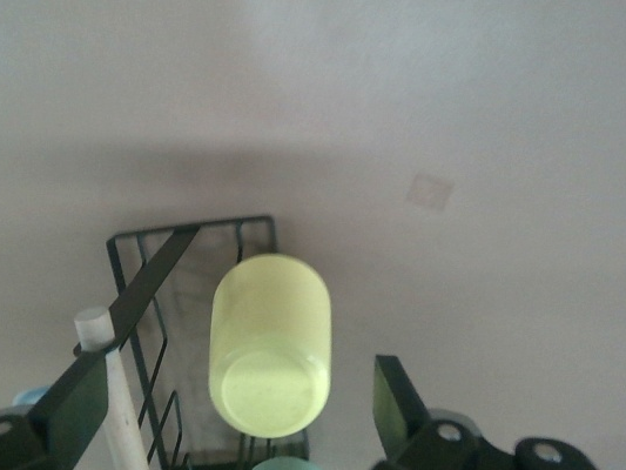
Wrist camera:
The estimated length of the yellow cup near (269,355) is 101 mm.
